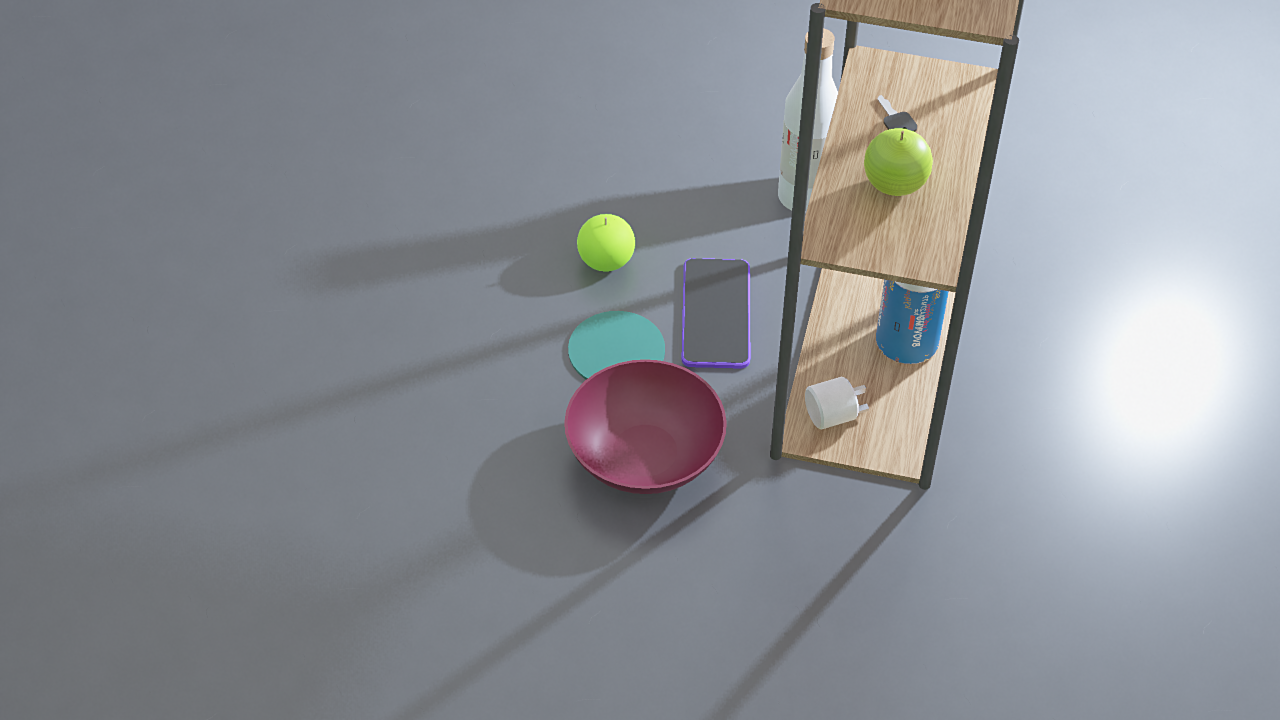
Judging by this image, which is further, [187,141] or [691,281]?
[187,141]

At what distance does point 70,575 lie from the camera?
6.298 ft

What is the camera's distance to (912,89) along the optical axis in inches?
75.56

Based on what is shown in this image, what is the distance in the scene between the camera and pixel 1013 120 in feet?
7.60

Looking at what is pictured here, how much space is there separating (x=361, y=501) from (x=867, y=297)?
0.58 meters

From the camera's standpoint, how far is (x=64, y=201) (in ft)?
7.32

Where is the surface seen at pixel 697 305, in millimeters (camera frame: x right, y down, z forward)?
(61, -58, 2127)

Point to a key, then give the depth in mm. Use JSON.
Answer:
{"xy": [896, 117], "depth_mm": 1890}

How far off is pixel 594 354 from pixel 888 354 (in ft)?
1.00

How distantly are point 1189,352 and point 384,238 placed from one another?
0.87 m

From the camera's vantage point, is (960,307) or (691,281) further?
(691,281)

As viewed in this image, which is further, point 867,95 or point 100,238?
point 100,238

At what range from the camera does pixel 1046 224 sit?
221.4 cm

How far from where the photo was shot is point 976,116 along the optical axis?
74.65 inches

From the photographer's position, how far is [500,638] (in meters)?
1.88

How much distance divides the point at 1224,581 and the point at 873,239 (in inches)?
19.31

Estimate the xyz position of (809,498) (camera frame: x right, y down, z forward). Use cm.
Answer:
(16.7, 13.7, 198.0)

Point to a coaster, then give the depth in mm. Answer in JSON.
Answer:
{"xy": [613, 341], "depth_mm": 2100}

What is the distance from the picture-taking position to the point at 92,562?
192.9cm
